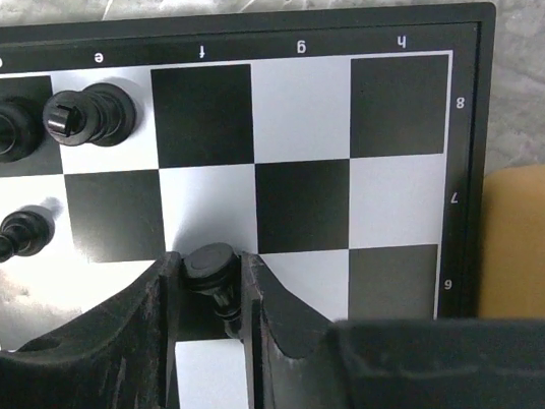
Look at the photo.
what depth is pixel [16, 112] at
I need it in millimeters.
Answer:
128 mm
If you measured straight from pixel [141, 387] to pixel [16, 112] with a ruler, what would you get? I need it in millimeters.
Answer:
92 mm
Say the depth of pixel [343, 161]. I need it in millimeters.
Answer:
150 mm
